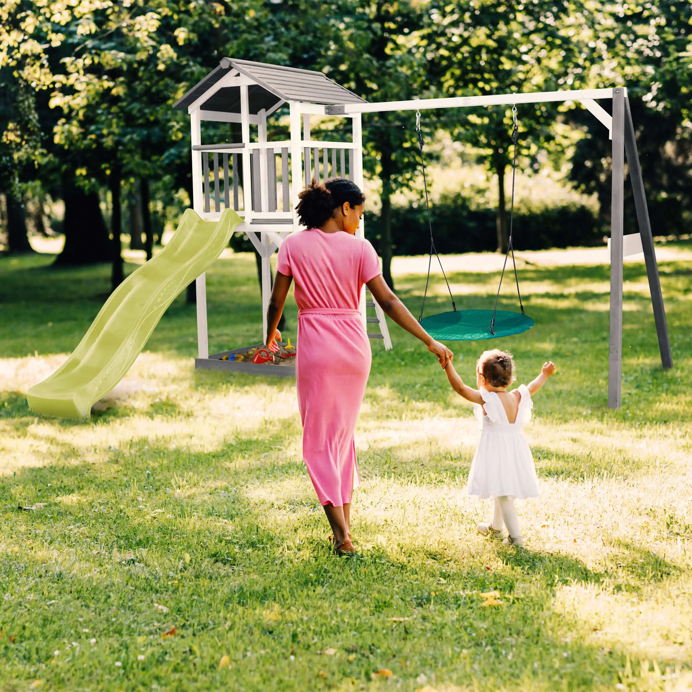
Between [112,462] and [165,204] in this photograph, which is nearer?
[112,462]

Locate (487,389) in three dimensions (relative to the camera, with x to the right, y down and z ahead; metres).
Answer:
(0.79, 0.24, 4.80)

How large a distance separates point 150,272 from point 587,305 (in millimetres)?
10124

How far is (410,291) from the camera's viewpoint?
63.9ft

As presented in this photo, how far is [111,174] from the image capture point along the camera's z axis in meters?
17.6

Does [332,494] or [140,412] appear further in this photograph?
[140,412]

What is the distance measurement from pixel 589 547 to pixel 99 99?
1199 centimetres

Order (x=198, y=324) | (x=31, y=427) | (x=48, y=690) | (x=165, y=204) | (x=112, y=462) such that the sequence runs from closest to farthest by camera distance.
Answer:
(x=48, y=690), (x=112, y=462), (x=31, y=427), (x=198, y=324), (x=165, y=204)

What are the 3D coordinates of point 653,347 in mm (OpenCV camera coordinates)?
(4022, 26, 11250)

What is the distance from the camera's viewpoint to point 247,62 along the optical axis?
30.2 feet

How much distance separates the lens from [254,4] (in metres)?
12.4

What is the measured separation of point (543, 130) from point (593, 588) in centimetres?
1495

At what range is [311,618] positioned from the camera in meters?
3.96

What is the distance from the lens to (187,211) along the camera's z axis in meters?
8.96

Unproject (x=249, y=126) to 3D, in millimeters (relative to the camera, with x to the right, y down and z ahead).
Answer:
(-1391, -3181, 12445)

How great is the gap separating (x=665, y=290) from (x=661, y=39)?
552 cm

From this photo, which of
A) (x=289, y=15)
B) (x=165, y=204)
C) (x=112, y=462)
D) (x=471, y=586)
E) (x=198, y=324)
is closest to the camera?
(x=471, y=586)

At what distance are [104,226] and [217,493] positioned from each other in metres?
23.3

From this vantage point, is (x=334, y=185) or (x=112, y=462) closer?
(x=334, y=185)

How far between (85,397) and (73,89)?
41.2ft

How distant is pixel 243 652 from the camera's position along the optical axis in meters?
3.68

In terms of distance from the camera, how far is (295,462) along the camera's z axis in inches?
260

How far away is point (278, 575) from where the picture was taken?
4.48 meters
